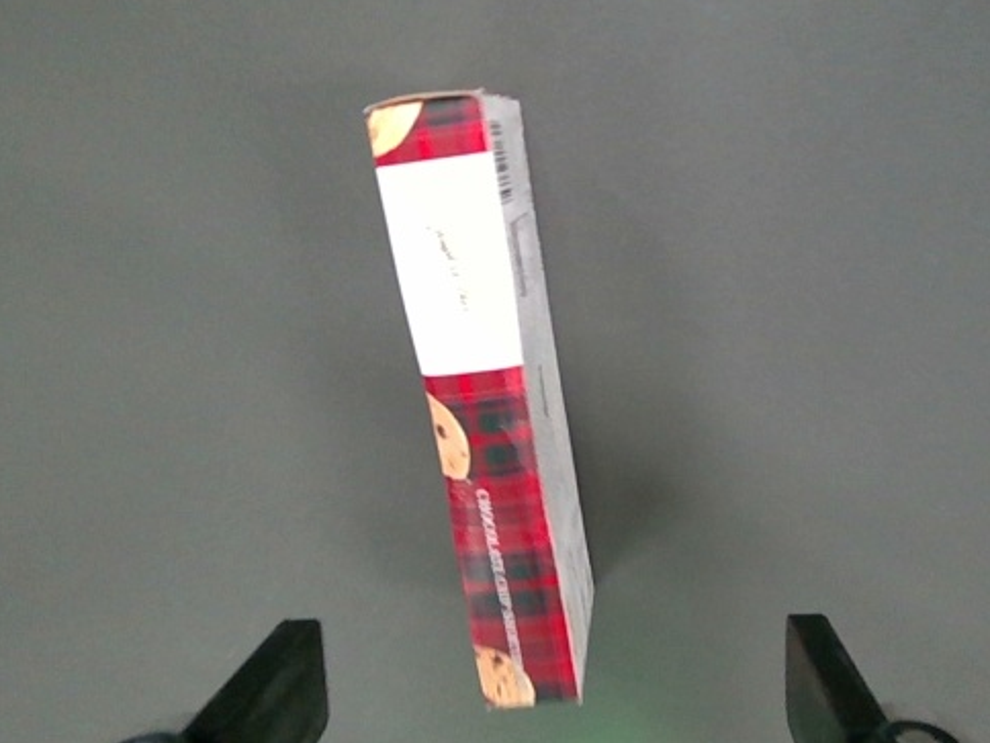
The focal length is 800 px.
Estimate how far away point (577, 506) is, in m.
0.397
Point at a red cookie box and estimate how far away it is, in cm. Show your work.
Pixel: (483, 406)
Endpoints: (439, 93), (533, 704)
Apparent size = sqrt((533 - 439)^2 + (704 - 93)^2) = 618 px
Physical size ≈ 23.9 cm
Distance = focal length * physical size / apparent size = 800 * 23.9 / 618 = 30.9 cm
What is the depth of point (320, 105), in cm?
35.7
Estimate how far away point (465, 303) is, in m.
0.283
